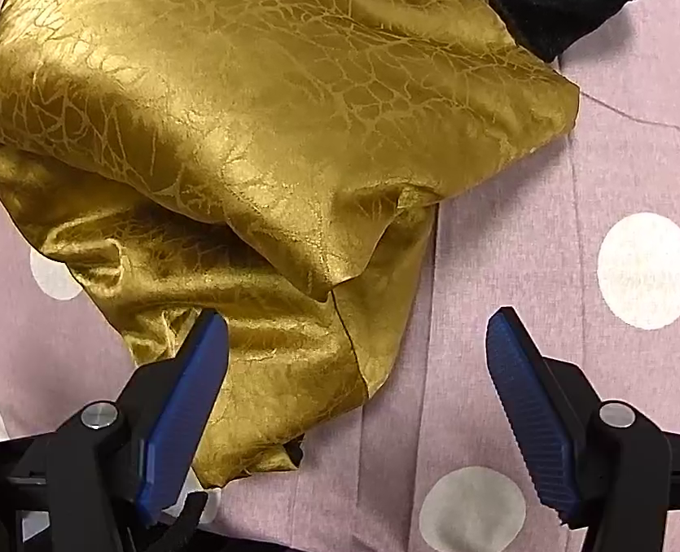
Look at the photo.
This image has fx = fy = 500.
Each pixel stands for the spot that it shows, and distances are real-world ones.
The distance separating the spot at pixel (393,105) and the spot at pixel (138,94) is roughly 3.8 in.
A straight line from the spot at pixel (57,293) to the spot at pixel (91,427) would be 12.6 in long.
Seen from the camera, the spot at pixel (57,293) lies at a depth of 13.5 in.
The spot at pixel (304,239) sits 6.1 in from the camera.
